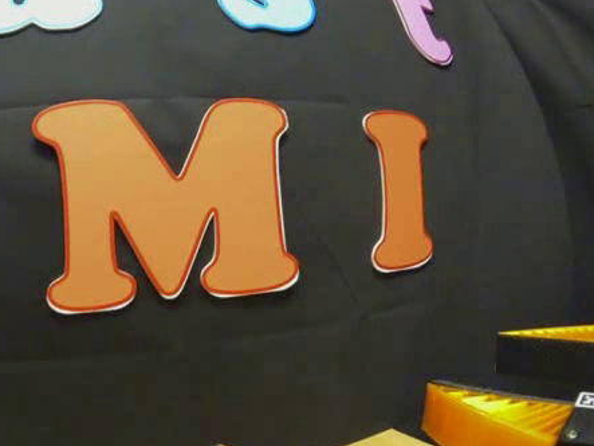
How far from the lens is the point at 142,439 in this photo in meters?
0.570

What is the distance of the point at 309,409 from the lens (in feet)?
2.396

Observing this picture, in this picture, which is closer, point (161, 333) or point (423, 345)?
point (161, 333)

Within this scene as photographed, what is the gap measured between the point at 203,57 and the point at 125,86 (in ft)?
0.516

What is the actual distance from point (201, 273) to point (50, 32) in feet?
1.676

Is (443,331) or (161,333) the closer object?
(161,333)

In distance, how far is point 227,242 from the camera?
0.658 metres

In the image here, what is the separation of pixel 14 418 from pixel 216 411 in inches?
12.88

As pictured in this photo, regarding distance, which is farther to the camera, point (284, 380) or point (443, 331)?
point (443, 331)

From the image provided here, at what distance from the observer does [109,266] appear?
0.561 meters

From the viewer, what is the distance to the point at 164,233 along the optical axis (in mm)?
608

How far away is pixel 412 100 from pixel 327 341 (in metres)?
0.613

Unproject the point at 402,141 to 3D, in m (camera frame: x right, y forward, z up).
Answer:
(0.240, 0.894, 0.190)

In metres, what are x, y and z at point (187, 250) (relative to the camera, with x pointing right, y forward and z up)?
(-0.164, 0.623, -0.047)

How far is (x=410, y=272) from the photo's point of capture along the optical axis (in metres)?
0.875

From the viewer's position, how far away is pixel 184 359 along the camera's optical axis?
61.5cm

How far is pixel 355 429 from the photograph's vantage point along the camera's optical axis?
806 mm

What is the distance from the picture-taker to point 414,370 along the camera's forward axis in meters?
0.880

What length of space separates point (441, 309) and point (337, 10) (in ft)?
2.463

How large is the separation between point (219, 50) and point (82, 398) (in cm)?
69.4

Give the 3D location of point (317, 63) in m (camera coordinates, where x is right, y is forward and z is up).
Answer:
(0.069, 0.809, 0.346)
